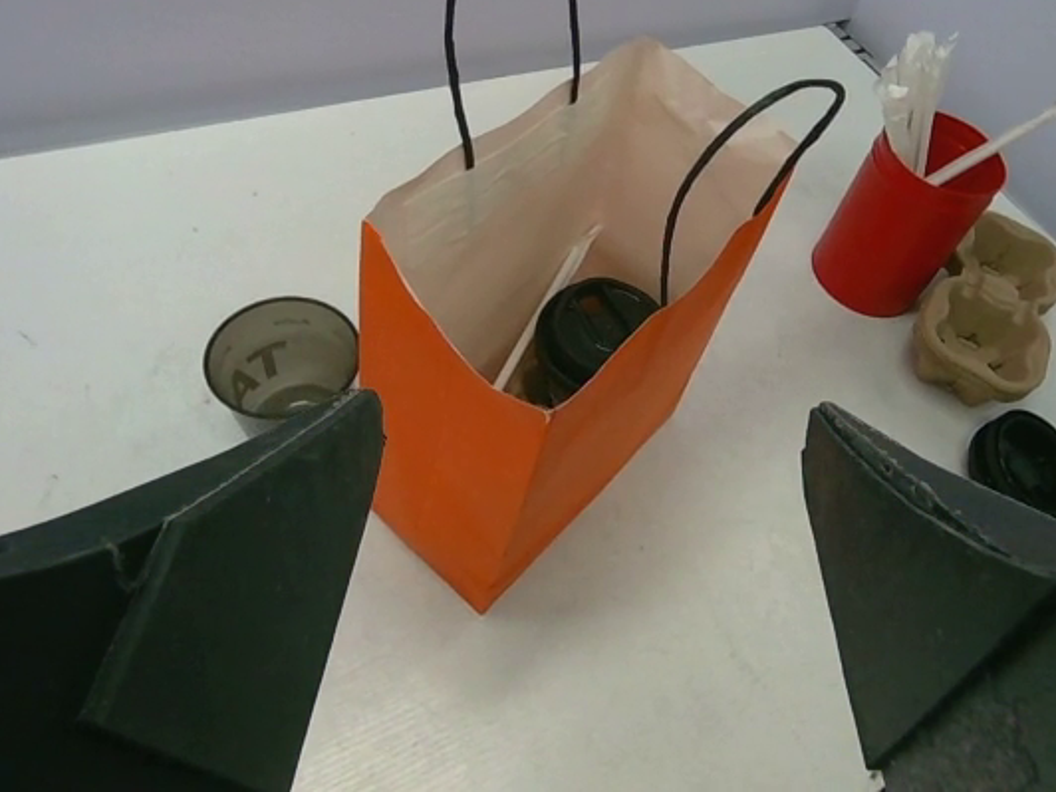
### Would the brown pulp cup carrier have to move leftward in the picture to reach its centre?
yes

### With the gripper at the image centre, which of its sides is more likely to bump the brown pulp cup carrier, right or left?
right

